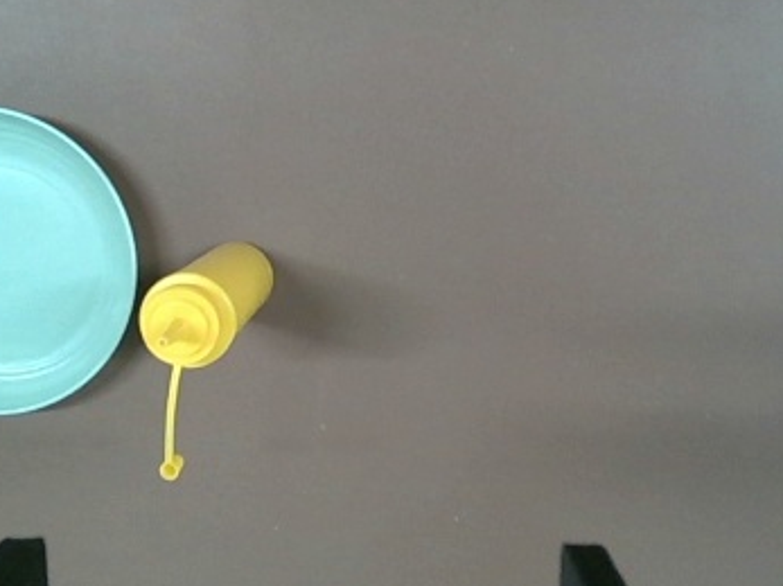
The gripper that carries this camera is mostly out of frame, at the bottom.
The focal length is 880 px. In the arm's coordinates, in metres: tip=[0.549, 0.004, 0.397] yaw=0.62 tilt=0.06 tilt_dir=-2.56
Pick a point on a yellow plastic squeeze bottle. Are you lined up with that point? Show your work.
Yellow plastic squeeze bottle: pixel (199, 307)
Where the gripper would land: (383, 268)
Offset right in the image ≈ -0.082 m
Offset up in the image ≈ 0.002 m
Image right, in the arm's axes = (cos(yaw), sin(yaw)) = (cos(0.62), sin(0.62)) = (0.814, 0.581)
Image up, in the arm's axes = (-sin(yaw), cos(yaw)) = (-0.581, 0.814)
Move = offset right × image right + offset up × image up = -0.082 × (0.814, 0.581) + 0.002 × (-0.581, 0.814) = (-0.068, -0.046) m
New position = tip + move = (0.549, 0.004) + (-0.068, -0.046) = (0.481, -0.042) m
Length of the move = √((-0.068)² + (-0.046)²) = 0.082 m
Lined up (within 0.02 m)? 0.082 ≥ 0.02, so no
